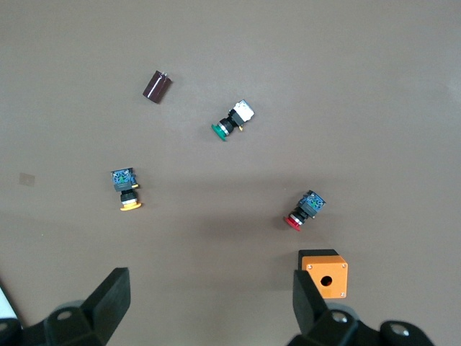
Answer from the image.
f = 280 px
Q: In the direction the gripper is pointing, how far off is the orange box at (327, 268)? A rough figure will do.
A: 0.33 m
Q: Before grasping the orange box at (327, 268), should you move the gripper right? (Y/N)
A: Y
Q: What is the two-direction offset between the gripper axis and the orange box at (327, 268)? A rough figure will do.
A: 0.19 m right, then 0.15 m down
